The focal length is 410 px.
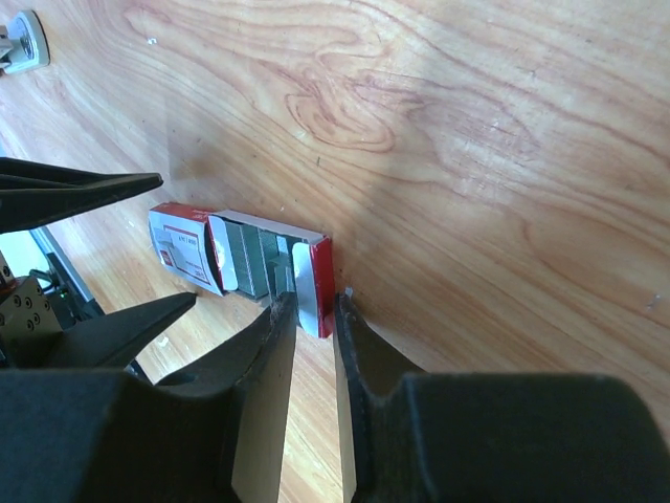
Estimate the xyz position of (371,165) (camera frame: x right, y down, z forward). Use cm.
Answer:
(1.2, -2.5, 12.0)

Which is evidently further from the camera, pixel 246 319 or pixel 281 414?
pixel 246 319

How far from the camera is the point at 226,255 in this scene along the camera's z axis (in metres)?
0.183

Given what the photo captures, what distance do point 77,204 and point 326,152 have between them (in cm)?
12.3

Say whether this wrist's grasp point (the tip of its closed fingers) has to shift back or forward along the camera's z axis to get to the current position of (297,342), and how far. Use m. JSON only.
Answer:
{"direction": "forward", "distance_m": 0.036}

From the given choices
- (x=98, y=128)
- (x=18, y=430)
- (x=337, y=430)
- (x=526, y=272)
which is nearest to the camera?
(x=18, y=430)

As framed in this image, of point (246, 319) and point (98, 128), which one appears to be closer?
point (246, 319)

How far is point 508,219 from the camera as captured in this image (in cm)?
9.6

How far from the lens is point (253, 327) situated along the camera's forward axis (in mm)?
107

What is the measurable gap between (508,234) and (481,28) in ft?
0.151

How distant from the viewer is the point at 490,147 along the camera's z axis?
93 millimetres

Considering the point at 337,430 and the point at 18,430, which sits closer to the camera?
the point at 18,430

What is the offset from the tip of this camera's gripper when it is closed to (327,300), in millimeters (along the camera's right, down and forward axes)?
(5, -1, 1)

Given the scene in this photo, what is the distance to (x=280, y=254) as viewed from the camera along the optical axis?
0.508 ft

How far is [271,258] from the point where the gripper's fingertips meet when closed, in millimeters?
26

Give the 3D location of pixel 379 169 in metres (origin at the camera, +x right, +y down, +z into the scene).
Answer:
(0.014, -0.023, 0.119)

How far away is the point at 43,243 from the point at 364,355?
70.2cm

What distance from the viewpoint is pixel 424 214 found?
0.370 ft

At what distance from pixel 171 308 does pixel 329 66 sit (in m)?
0.173

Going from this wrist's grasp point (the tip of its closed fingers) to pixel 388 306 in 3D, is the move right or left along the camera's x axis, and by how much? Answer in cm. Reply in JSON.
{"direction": "right", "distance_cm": 2.5}

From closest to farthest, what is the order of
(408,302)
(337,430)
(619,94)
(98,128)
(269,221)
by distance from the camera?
(619,94) → (408,302) → (269,221) → (337,430) → (98,128)

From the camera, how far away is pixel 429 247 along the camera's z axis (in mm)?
115

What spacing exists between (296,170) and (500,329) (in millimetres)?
85

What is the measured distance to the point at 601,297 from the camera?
8.7 cm

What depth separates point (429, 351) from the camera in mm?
128

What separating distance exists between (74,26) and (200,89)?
0.493 feet

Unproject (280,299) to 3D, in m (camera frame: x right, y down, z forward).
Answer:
(-0.017, 0.017, 0.135)
